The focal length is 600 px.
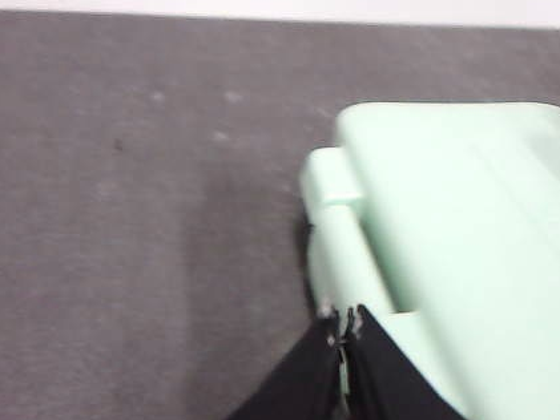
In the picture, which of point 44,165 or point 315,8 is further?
point 315,8

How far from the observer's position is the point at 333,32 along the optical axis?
685 millimetres

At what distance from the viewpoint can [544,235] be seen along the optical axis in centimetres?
26.1

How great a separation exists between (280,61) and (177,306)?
13.41 inches

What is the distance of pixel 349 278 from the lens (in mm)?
259

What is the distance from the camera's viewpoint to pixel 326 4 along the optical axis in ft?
2.31

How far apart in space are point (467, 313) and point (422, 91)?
1.292ft

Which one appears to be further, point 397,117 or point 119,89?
point 119,89

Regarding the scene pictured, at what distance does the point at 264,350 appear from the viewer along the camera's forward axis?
12.45 inches

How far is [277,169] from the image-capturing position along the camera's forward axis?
450 mm

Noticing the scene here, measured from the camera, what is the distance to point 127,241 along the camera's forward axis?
37.7cm

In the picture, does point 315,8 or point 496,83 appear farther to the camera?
point 315,8

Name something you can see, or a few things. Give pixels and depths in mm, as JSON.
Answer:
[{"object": "flat griddle cover", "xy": [536, 286], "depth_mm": 236}]

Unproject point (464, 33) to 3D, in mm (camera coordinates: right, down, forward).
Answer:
(226, -216, 713)

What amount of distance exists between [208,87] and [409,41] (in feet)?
0.86

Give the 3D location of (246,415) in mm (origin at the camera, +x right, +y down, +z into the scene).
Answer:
(-4, 28, 84)

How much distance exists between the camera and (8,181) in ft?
1.37

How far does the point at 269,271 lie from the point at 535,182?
0.16m
